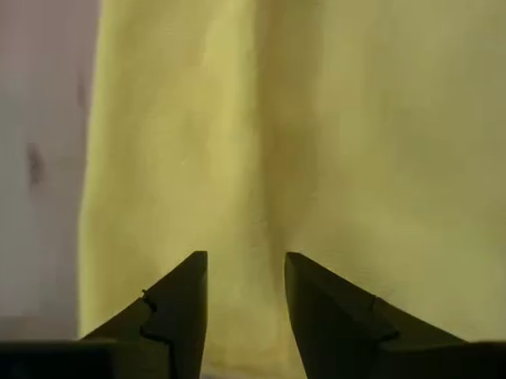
What is the depth gap between the gripper fingertips and the yellow towel at (336,129), along the approach direction only?
1. 18.1 cm
2. 8.3 cm
3. 3.8 cm
=> 3
Which way, up or down in its own camera frame, should the end effector shift to point directly at the yellow towel at (336,129)?
1. up
2. down
=> 1
how much do we shift the wrist sideways to center the fingers on the yellow towel at (336,129)
1. right: 3.5 cm
2. left: 3.5 cm
=> 1
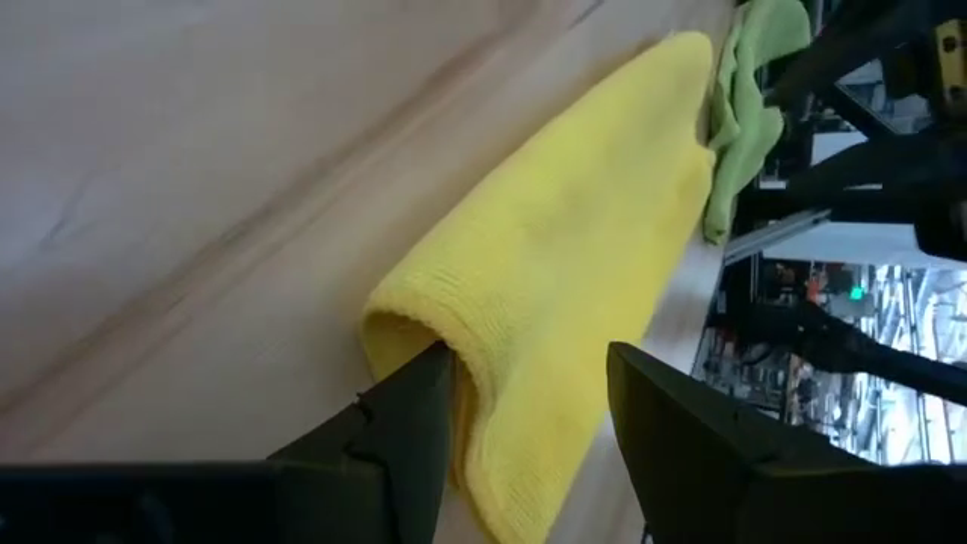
What is the depth gap between the gripper fingertips and the yellow towel at (529,281), along the approach direction only?
1. 3.9 cm
2. 2.4 cm
=> 2
Which way, up or down in its own camera frame, should the end effector shift to point directly at the yellow towel at (529,281)?
1. up
2. down
=> 1
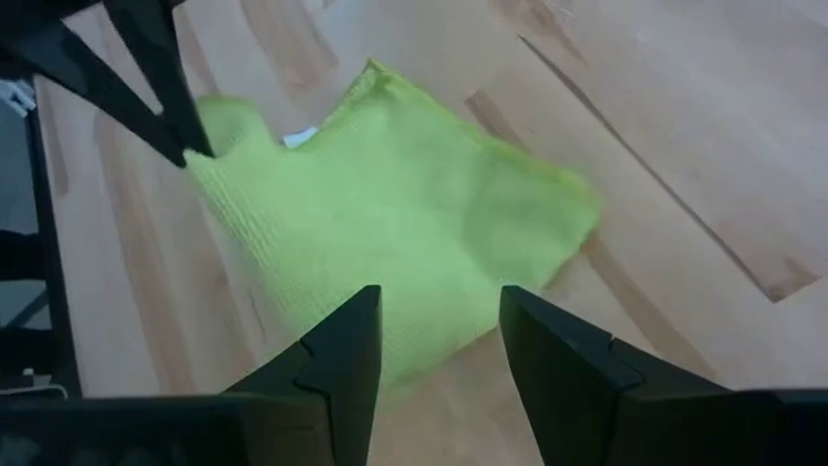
What is the depth gap between the gripper fingertips and the green towel at (406,206), along the approach direction only?
1. 10.9 cm
2. 15.9 cm
=> 1
